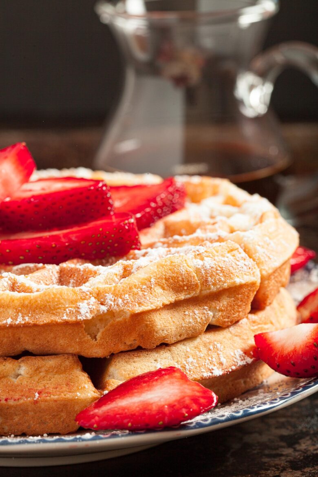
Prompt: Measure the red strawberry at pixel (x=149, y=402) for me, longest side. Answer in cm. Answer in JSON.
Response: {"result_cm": 4.1}

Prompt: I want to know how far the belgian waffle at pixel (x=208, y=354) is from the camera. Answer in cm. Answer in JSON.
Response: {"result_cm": 35.2}

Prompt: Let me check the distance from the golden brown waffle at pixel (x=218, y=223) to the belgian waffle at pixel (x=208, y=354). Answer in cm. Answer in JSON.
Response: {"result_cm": 5.9}

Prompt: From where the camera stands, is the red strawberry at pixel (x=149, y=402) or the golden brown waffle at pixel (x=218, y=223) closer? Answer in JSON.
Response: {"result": "red strawberry"}

